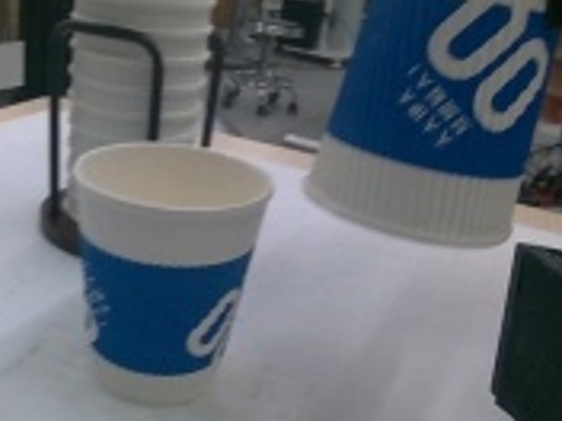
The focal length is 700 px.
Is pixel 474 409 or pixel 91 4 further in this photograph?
pixel 91 4

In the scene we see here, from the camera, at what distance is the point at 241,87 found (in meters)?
3.87

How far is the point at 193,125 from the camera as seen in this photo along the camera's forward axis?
40.9cm

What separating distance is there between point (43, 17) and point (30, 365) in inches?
51.99

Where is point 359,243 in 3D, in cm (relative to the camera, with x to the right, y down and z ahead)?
(5.1, 2.4, 48.4)

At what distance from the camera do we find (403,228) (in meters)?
0.24

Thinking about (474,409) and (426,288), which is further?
(426,288)

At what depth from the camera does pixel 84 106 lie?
38.4 centimetres

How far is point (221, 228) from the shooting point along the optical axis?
24.8 cm

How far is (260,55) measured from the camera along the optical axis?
392.5cm

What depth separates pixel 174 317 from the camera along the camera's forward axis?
25.8 cm

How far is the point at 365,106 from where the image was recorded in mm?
245

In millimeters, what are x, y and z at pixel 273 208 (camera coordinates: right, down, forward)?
(-8, 0, 518)

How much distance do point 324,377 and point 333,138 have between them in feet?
0.40

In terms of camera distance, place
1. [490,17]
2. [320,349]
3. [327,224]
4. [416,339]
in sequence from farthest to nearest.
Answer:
[327,224] > [416,339] > [320,349] > [490,17]

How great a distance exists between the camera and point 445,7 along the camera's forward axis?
22.8 centimetres

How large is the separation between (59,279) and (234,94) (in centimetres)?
346.5

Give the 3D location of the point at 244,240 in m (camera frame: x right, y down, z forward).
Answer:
(-0.015, 0.012, 0.261)

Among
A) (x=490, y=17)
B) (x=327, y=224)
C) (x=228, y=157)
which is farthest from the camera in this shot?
(x=327, y=224)

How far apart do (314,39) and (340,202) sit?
4778 mm

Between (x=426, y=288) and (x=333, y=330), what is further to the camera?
(x=426, y=288)

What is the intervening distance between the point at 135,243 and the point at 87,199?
0.080 ft

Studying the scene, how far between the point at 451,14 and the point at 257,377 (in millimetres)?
171
